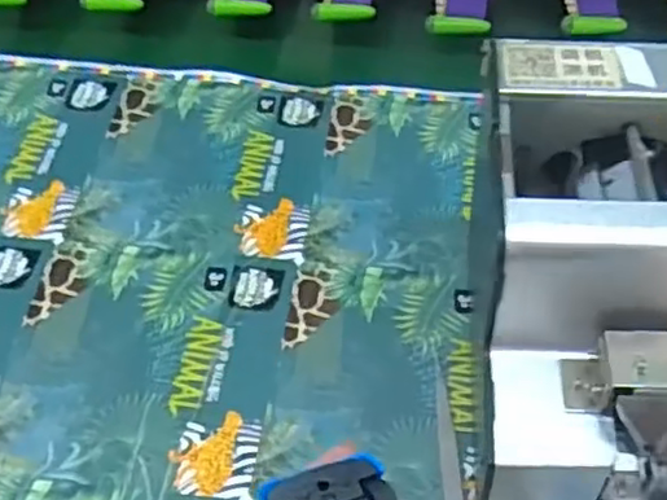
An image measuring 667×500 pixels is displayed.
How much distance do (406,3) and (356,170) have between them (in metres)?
0.197

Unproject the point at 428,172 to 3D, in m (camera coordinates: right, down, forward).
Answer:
(0.059, -0.048, 0.514)

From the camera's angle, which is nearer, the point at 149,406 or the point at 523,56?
the point at 523,56

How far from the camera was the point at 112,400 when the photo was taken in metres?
0.429

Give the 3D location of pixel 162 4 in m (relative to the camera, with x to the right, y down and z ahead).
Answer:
(-0.127, -0.184, 0.660)

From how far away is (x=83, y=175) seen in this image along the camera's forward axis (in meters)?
0.532

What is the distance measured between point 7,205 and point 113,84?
0.380 ft

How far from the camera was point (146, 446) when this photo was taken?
1.349 feet

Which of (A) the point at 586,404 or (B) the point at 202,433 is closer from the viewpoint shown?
(A) the point at 586,404

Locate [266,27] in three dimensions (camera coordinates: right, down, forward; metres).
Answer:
(-0.051, -0.173, 0.672)

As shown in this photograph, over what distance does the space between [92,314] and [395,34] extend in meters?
0.331

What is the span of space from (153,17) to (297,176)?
0.728 feet

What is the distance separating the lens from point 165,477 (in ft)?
1.311

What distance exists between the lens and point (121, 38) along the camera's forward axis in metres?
0.662

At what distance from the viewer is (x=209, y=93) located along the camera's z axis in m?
0.572

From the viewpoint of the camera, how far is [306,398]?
42.3 cm

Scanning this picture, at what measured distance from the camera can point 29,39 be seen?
680mm

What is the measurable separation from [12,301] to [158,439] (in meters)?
0.126

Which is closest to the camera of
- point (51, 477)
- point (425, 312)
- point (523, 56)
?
point (523, 56)

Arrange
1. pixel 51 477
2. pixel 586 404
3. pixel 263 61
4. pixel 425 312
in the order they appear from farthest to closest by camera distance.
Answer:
pixel 263 61
pixel 425 312
pixel 51 477
pixel 586 404

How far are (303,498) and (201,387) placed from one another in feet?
0.409

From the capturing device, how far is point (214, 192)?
0.515 m

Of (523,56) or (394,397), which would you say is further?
(394,397)
